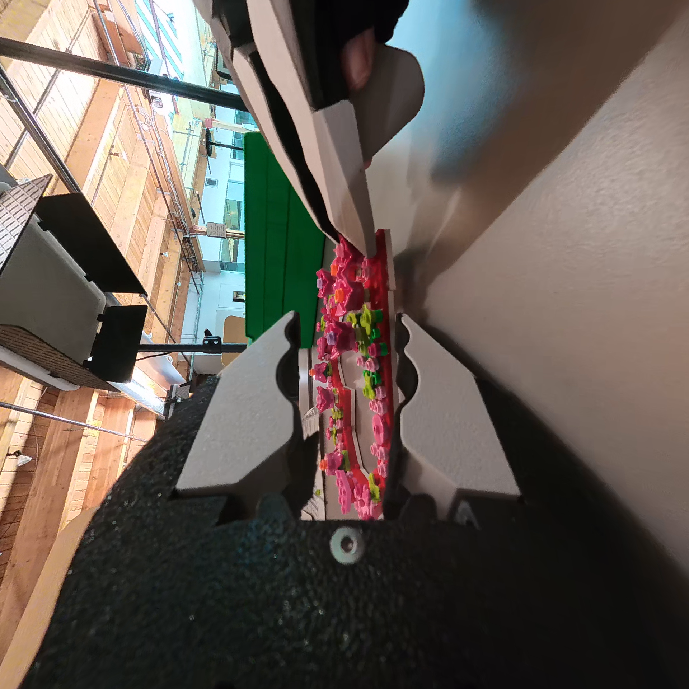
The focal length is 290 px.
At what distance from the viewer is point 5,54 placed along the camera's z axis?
0.95 m

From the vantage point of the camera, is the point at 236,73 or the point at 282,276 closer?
the point at 236,73

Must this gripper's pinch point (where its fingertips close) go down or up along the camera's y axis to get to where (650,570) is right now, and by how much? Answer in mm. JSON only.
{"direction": "down", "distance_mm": 59}

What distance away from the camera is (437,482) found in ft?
0.21

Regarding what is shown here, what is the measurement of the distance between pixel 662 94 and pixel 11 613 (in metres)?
5.36

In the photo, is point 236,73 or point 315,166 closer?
point 315,166

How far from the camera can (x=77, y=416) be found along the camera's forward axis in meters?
3.77

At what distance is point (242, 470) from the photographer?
65mm

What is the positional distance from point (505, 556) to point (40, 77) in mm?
5613

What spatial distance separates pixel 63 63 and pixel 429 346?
5.340 feet

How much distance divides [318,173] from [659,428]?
127mm

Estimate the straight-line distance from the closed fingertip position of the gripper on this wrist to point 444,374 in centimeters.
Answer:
7.1

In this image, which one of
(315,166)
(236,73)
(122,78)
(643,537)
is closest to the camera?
(643,537)

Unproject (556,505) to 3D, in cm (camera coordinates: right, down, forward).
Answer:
(4.3, 3.3, 5.9)

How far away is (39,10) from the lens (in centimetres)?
301.8

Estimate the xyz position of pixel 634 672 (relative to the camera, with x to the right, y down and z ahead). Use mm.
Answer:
(40, 46, 40)

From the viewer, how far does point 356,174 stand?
116 millimetres

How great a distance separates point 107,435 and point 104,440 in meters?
0.09

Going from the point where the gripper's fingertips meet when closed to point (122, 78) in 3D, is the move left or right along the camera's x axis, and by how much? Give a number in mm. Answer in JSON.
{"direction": "left", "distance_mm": 788}

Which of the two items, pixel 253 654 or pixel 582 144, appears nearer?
pixel 253 654

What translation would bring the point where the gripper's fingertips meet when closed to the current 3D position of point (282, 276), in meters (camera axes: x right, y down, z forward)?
(-0.084, -0.078, 0.240)

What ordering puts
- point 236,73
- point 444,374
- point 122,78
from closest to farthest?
point 444,374 → point 236,73 → point 122,78

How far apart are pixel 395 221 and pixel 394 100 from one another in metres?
0.06

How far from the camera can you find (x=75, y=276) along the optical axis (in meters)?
0.51

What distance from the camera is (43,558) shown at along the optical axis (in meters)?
3.19

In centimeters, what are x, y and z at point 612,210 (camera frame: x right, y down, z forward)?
(6.0, -3.0, 6.5)

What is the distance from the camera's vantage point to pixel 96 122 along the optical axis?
410.5 centimetres
